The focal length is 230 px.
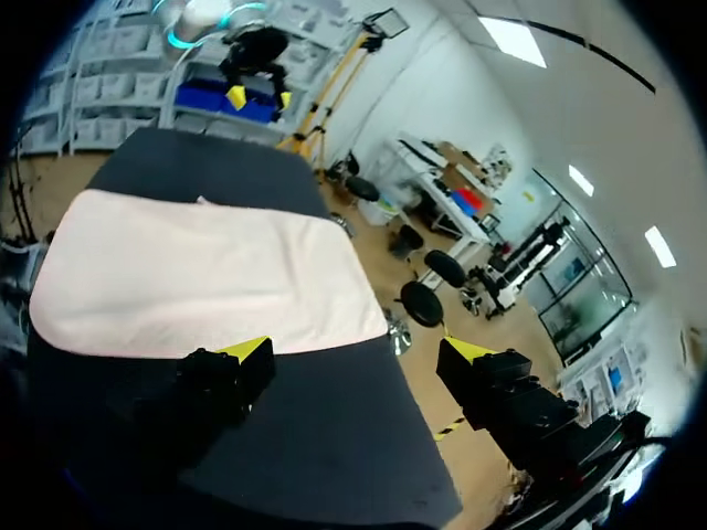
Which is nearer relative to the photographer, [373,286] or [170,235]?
[170,235]

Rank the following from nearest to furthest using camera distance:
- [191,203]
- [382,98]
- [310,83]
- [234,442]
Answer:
1. [234,442]
2. [191,203]
3. [310,83]
4. [382,98]

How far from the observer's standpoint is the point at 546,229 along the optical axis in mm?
2009

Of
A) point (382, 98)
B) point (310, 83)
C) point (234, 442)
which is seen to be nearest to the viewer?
point (234, 442)

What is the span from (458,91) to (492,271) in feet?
7.704

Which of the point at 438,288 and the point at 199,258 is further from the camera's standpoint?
the point at 438,288

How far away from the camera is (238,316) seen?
1.026 feet

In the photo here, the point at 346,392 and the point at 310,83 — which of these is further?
the point at 310,83

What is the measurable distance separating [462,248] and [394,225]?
105.8 centimetres

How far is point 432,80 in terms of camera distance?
1.954 metres

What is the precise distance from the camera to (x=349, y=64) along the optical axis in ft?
5.078

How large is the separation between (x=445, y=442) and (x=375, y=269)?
140.4 centimetres

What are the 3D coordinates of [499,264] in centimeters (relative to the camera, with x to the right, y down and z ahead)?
(155.8, 2.9, 223.9)

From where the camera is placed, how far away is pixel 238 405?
63mm

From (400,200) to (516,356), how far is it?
279.5 centimetres

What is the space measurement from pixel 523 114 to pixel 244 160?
13.756 ft

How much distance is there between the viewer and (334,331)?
15.34 inches

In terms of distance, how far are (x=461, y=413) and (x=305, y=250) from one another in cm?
158.1

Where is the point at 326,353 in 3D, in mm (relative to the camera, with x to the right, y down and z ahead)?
(-52, 149, 355)

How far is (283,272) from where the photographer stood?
421 millimetres

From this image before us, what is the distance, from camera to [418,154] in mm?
2116

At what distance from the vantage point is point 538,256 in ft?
6.912

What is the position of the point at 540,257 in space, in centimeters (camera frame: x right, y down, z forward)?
(211.0, -4.6, 209.8)
